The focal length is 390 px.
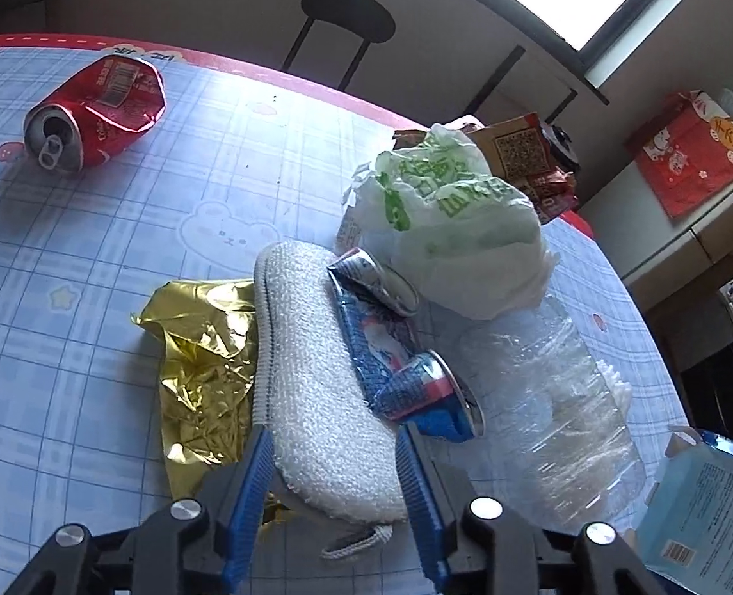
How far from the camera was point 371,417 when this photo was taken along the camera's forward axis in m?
0.16

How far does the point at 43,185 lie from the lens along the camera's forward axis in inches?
7.17

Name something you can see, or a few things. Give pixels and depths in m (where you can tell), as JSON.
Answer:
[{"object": "dented red soda can", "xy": [98, 110]}, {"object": "white-and-green plastic bag", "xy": [462, 221], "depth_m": 0.216}, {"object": "crumpled gold foil wrapper", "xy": [200, 363], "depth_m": 0.155}, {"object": "crushed blue drink can", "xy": [399, 357], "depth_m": 0.195}, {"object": "squashed clear plastic bottle", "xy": [547, 389]}]

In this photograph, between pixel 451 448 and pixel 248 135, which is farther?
pixel 248 135

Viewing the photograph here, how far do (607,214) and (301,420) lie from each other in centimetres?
186.1

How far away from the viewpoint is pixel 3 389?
0.12 meters

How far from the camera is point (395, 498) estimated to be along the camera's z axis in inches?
5.65

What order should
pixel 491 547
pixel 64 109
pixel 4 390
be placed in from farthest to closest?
pixel 64 109 > pixel 4 390 > pixel 491 547

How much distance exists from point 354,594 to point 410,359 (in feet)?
0.40

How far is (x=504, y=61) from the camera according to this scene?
3.750 feet

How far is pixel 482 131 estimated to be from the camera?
28.4 cm

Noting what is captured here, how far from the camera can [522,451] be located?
0.22m

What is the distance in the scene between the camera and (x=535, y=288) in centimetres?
24.1

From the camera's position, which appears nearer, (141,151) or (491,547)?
(491,547)

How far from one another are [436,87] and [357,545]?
1.40 metres

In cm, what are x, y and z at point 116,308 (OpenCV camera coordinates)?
(-12.7, 0.3, 17.2)

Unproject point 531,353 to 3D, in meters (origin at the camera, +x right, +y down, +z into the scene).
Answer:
(0.114, 0.036, 0.254)

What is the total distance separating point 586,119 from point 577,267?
1.34m
